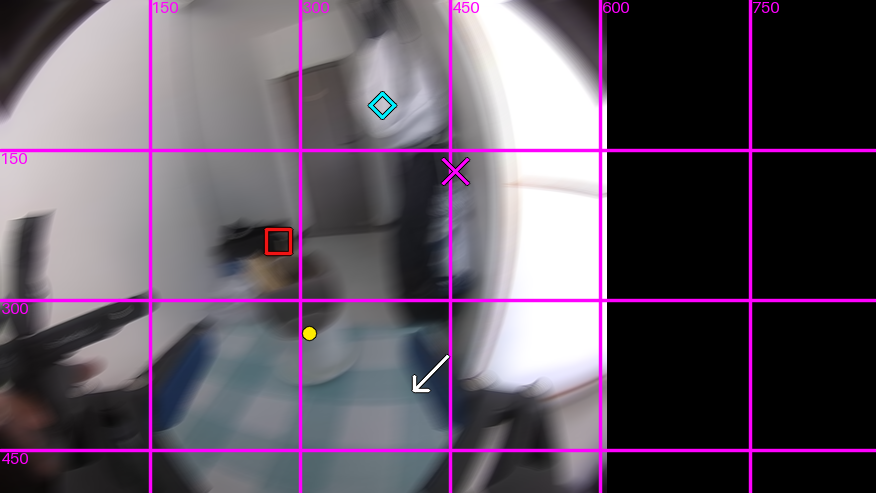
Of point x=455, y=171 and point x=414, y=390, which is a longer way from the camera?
My answer is point x=455, y=171.
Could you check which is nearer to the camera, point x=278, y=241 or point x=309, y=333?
Should be point x=309, y=333.
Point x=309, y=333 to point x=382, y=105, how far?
18 in or so.
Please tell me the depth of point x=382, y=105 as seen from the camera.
Depth: 16 in.
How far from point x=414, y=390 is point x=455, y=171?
The distance is about 16 in.
